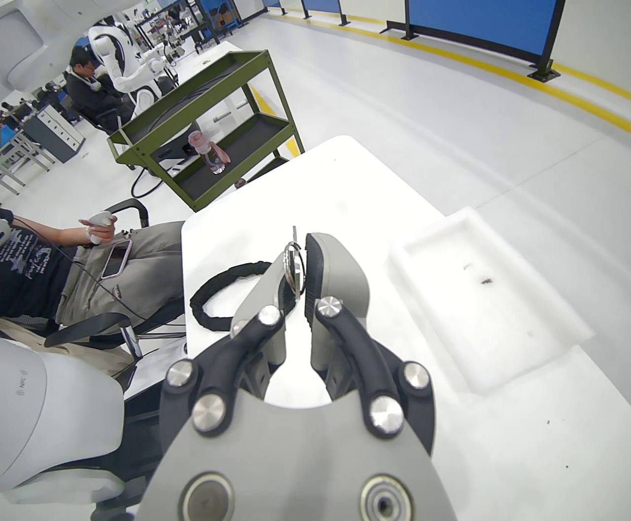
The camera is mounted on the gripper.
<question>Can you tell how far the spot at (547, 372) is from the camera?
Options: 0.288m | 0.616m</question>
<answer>0.288m</answer>
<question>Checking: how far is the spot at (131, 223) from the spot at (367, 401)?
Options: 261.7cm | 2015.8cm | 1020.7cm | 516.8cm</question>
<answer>261.7cm</answer>
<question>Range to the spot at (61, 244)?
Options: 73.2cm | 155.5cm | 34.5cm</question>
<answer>73.2cm</answer>
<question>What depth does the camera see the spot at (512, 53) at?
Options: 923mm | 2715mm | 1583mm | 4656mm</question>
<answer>1583mm</answer>
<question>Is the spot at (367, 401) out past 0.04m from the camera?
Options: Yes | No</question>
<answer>Yes</answer>
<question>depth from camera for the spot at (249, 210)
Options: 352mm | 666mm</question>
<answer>666mm</answer>
